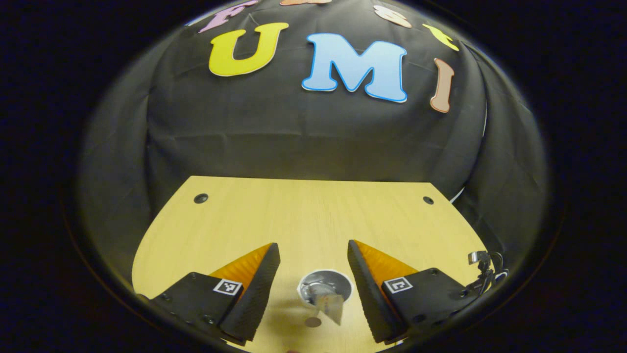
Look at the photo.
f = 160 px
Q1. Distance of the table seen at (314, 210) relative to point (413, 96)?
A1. 65.0 cm

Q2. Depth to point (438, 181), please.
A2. 71.8 cm

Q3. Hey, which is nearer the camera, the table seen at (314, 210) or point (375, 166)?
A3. The table seen at (314, 210)

